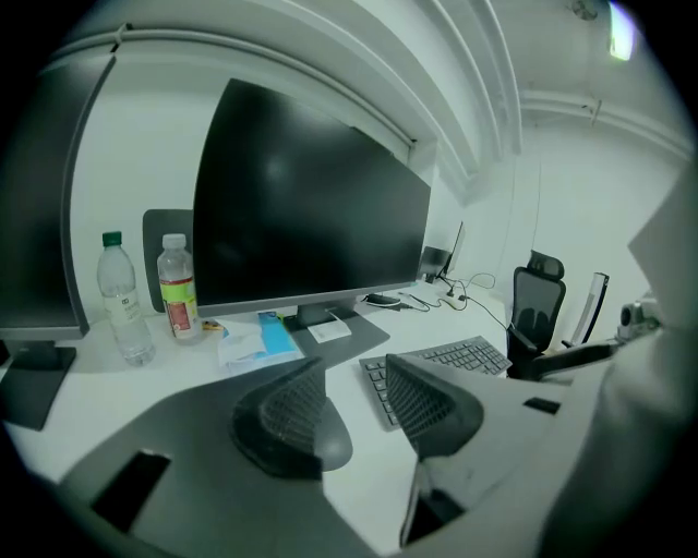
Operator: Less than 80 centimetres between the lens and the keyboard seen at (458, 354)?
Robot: yes
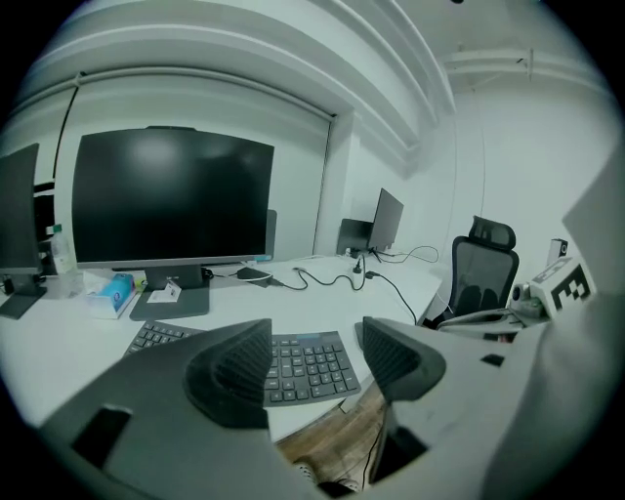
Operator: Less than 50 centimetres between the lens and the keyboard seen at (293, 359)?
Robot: yes
